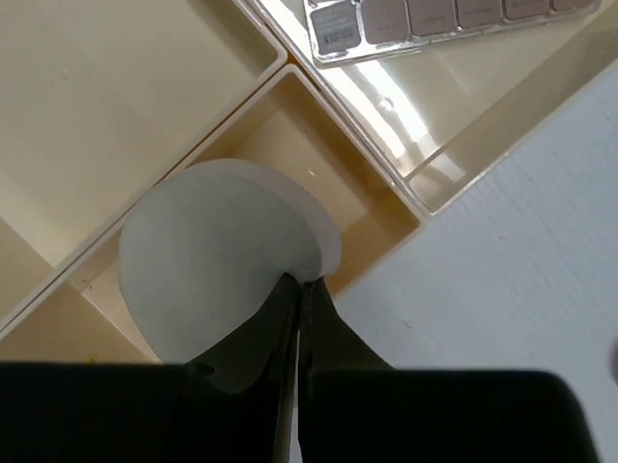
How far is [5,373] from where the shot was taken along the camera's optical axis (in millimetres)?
34

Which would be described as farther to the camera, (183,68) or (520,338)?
(520,338)

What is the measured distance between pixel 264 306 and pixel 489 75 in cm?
16.9

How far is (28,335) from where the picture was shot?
0.202m

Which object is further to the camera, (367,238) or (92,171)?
(92,171)

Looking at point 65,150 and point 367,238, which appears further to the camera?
point 65,150

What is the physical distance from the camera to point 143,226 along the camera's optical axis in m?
0.144

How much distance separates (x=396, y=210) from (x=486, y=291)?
0.088 m

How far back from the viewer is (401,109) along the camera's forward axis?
22.0 centimetres

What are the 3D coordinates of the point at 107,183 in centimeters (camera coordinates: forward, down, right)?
(23.2, -2.4, -10.1)

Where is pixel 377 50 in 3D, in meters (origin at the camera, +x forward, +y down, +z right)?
(0.205, -0.081, 0.031)

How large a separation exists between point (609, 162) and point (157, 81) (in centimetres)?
22.8

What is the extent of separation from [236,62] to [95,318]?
150mm

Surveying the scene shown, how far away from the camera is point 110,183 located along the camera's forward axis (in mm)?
232

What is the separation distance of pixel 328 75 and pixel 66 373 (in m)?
0.203

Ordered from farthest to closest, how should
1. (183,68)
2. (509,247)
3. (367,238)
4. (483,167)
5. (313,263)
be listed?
1. (509,247)
2. (183,68)
3. (367,238)
4. (483,167)
5. (313,263)

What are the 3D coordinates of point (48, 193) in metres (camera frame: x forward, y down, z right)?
(0.234, -0.019, -0.131)

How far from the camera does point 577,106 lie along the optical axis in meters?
0.222

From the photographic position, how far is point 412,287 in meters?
0.243

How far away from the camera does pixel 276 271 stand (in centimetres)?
13.9

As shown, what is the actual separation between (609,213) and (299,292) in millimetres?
192

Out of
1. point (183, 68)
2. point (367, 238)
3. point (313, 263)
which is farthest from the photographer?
point (183, 68)

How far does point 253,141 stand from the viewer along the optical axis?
8.86 inches
